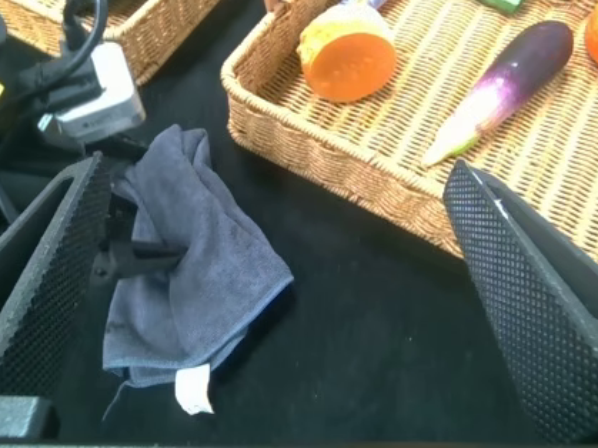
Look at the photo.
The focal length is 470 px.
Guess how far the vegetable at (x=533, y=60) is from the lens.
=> 36.4 cm
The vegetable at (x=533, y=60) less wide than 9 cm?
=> yep
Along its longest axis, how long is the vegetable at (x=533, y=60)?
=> 16.8 cm
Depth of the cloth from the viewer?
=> 31.4 cm
